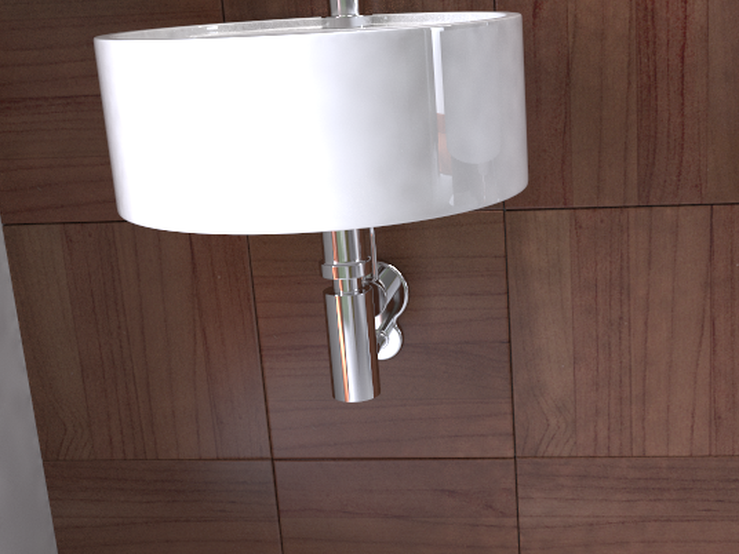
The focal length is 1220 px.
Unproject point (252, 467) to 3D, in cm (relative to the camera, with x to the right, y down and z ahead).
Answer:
(-15, 25, 160)

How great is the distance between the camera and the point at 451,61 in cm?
108

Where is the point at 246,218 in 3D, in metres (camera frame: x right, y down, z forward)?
(-0.11, -0.05, 1.08)

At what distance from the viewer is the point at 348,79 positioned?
1.04 m

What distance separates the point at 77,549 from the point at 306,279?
0.51m

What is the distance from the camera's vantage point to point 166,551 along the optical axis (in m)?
1.66

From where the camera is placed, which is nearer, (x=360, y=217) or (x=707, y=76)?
(x=360, y=217)

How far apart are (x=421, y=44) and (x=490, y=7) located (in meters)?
0.37

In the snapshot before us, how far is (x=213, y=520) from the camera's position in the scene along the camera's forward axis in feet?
5.35

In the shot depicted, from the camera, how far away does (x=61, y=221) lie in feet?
5.14

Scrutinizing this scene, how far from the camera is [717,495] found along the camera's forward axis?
1.49m

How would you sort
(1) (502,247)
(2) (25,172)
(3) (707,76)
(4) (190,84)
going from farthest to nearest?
(2) (25,172)
(1) (502,247)
(3) (707,76)
(4) (190,84)

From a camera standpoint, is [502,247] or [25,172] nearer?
[502,247]

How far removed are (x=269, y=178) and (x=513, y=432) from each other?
0.60 metres

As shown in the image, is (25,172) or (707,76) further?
(25,172)

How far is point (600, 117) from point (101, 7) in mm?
597

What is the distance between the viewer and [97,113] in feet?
4.99

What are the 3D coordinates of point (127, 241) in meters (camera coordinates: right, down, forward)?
(-0.30, -0.04, 1.56)

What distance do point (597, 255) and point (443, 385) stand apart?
0.25 m

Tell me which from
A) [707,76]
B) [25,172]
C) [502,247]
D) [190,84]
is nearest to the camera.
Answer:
[190,84]

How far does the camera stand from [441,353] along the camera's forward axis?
1.51 m

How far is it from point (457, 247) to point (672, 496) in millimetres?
417

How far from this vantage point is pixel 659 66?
138 cm
